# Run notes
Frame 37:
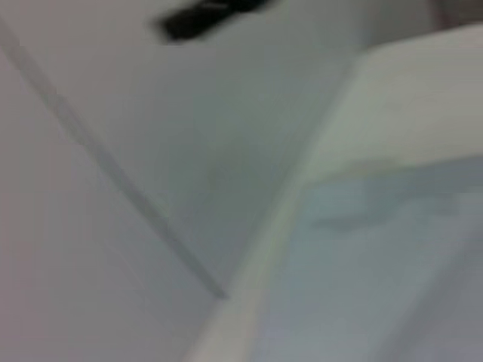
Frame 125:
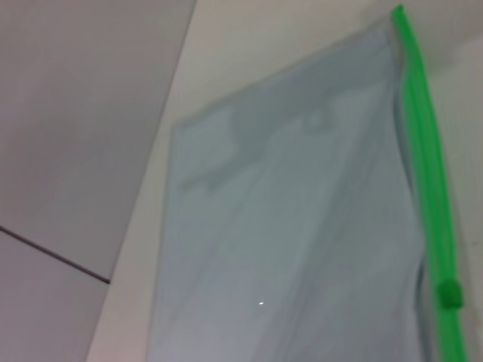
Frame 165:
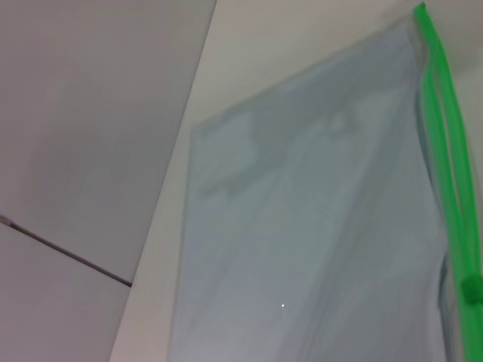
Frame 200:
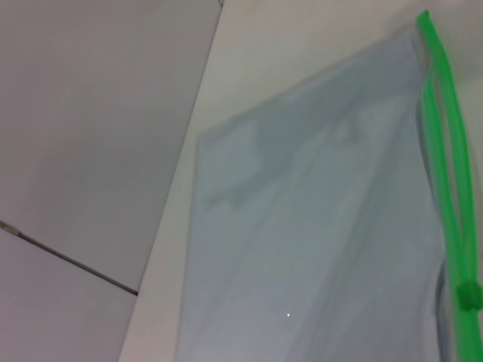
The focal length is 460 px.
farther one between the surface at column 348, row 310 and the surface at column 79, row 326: The surface at column 79, row 326
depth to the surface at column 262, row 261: 0.369 m
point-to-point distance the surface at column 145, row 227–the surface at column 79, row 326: 0.123 m
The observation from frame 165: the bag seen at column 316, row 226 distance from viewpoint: 0.336 m
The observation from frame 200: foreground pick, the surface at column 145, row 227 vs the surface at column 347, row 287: The surface at column 347, row 287
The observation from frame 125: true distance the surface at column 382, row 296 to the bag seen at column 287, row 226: 0.089 m
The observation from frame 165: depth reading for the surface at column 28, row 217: 0.405 m
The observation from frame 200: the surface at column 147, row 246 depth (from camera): 0.494 m
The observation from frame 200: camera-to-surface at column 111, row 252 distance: 0.462 m
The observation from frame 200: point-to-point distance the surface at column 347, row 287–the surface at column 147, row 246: 0.252 m
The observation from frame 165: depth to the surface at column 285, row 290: 0.334 m
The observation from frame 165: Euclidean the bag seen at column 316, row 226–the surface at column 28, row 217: 0.250 m
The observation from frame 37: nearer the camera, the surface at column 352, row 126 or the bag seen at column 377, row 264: The bag seen at column 377, row 264
